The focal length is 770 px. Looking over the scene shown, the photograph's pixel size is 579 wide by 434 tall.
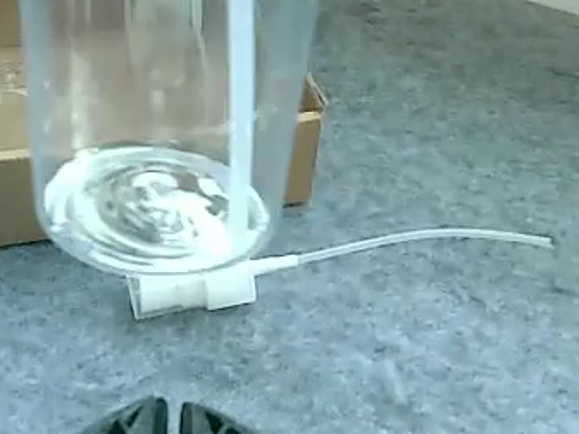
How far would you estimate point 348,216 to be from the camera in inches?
12.09

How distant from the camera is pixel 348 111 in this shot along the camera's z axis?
0.36 m

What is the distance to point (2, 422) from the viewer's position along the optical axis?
0.739 ft

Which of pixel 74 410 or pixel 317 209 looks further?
pixel 317 209

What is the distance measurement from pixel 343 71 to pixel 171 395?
8.09 inches

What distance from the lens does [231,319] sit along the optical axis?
0.862ft

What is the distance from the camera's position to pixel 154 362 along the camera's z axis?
0.25m

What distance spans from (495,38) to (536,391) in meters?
0.23

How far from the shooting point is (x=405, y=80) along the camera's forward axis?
38.4 cm

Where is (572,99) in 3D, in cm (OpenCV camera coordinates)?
(13.0, -5.4, 37.7)

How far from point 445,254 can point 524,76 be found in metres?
0.14

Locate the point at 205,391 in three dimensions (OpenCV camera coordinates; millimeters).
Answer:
(-26, 55, 239)

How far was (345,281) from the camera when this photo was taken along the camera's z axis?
11.03 inches

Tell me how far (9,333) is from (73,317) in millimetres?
21

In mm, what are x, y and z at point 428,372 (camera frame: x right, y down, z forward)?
(45, 50, 251)

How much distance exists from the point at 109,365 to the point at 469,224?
0.15m

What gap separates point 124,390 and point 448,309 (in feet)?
0.38

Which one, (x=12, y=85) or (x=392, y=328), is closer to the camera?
(x=392, y=328)

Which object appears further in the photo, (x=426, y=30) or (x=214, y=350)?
(x=426, y=30)

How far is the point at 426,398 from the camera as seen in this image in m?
0.24

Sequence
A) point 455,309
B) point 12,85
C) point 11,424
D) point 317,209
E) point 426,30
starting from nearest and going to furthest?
point 11,424 → point 455,309 → point 317,209 → point 12,85 → point 426,30

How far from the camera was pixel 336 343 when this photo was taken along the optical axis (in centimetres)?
25.8

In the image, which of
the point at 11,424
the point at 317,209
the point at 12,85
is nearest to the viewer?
the point at 11,424
